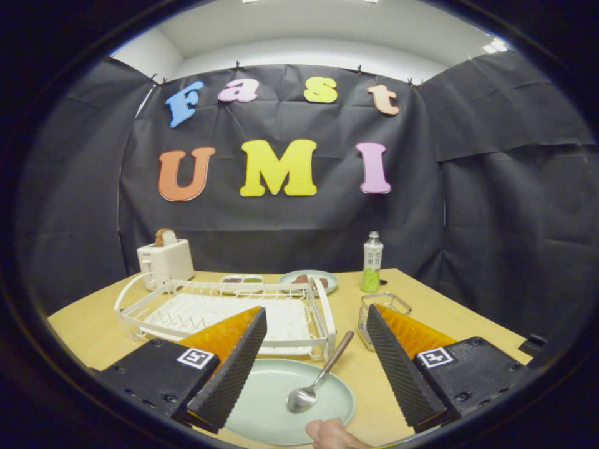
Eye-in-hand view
> From this vantage point, how far off is the point at [397, 292]? [cm]
53cm
> The point at [442, 118] and the point at [428, 199]: distance? [cm]
57cm
> depth from camera for the point at [198, 130]
[cm]
80cm
